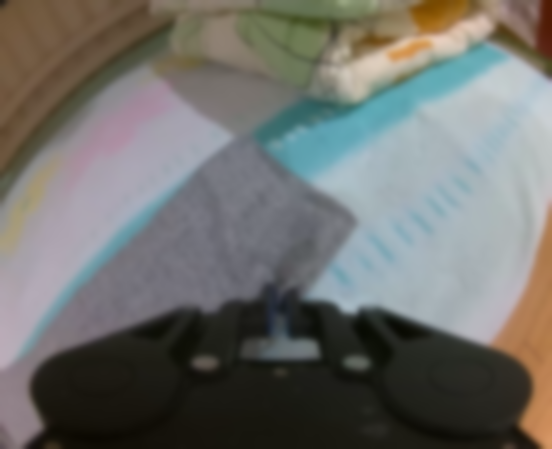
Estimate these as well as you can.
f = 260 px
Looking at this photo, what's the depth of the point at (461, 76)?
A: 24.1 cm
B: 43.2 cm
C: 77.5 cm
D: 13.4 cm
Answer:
A
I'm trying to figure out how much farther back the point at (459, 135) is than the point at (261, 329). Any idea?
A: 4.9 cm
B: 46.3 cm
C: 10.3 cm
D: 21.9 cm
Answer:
C
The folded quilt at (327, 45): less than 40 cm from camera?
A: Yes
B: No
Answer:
A
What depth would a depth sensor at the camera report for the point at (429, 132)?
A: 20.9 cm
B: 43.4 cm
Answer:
A
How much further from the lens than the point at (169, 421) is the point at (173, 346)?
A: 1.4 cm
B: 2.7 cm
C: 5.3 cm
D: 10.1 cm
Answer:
B
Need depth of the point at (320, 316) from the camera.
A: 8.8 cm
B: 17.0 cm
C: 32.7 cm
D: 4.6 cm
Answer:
A
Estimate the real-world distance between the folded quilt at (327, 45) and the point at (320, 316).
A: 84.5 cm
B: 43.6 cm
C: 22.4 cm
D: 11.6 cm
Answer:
C
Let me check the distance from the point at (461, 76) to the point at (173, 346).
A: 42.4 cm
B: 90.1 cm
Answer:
A
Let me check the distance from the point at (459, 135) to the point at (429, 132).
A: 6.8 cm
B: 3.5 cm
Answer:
B
